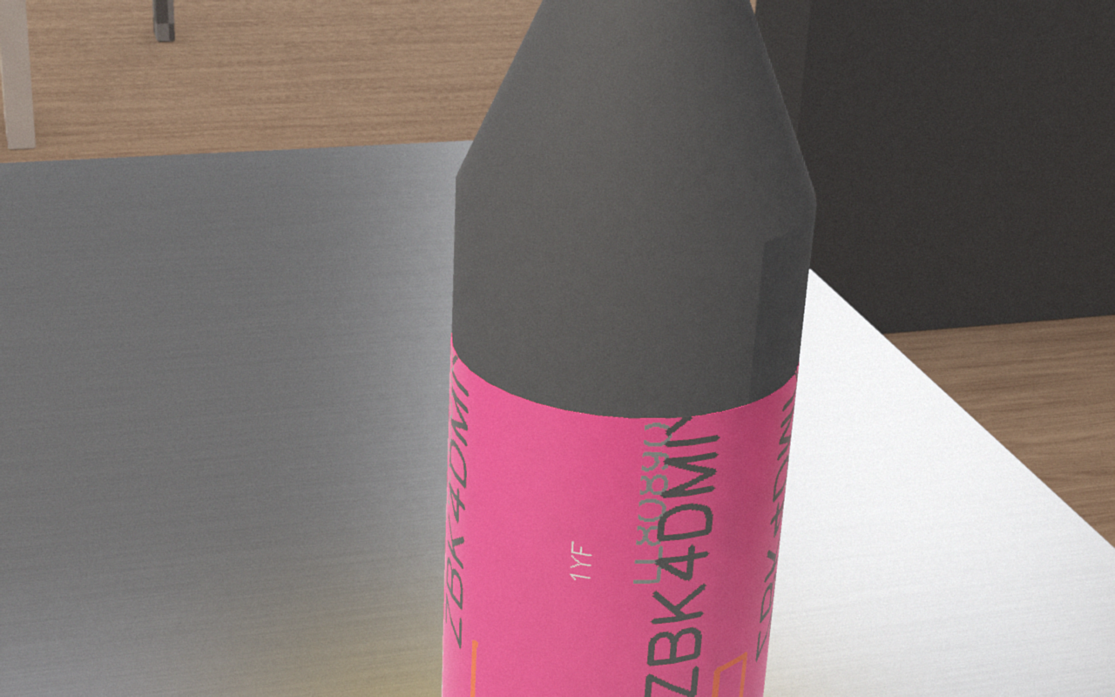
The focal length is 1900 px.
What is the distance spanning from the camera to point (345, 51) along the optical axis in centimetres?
382.7

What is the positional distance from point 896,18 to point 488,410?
7.035ft

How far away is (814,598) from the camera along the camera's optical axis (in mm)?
609

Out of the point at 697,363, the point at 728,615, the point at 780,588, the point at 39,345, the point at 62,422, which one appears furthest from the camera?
the point at 39,345

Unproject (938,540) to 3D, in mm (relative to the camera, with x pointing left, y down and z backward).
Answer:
(-130, 65, -647)

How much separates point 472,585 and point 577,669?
30 mm

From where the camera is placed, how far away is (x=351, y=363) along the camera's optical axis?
754 millimetres

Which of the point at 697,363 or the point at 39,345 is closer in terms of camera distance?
the point at 697,363

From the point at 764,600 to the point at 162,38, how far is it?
3.56 m

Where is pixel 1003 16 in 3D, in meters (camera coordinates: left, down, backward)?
(-0.583, -0.435, -2.489)

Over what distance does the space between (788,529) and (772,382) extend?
0.865 ft

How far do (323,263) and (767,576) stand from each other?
46.3 cm

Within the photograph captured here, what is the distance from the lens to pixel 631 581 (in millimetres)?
397

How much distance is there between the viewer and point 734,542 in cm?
40.3

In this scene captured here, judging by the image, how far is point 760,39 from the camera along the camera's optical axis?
0.38m

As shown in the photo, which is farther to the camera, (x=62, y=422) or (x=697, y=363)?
(x=62, y=422)

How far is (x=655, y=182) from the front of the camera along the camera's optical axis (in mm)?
366

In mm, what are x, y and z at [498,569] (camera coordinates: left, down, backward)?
(13, 47, -407)

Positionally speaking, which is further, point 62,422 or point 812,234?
point 62,422

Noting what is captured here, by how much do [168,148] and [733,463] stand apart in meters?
2.94

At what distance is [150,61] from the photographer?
369.9cm

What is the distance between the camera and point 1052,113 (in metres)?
2.57

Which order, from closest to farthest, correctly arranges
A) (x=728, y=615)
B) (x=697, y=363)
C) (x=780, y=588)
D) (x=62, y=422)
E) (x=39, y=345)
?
1. (x=697, y=363)
2. (x=728, y=615)
3. (x=780, y=588)
4. (x=62, y=422)
5. (x=39, y=345)
